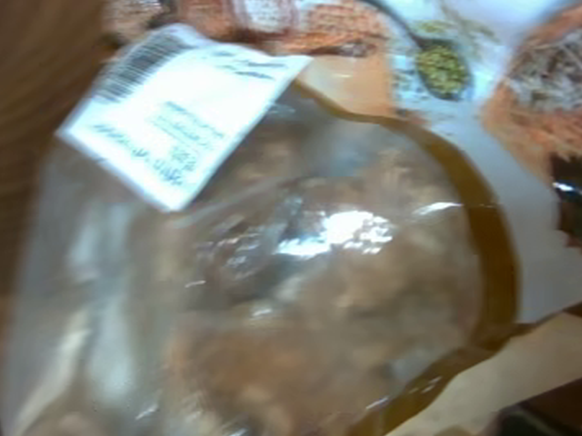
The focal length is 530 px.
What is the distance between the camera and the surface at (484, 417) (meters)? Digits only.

0.110

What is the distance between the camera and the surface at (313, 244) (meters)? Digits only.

0.123

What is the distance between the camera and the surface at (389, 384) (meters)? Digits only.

0.115

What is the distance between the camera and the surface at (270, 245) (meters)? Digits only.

0.126

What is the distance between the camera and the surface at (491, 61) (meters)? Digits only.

0.115

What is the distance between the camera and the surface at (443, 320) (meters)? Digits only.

0.114

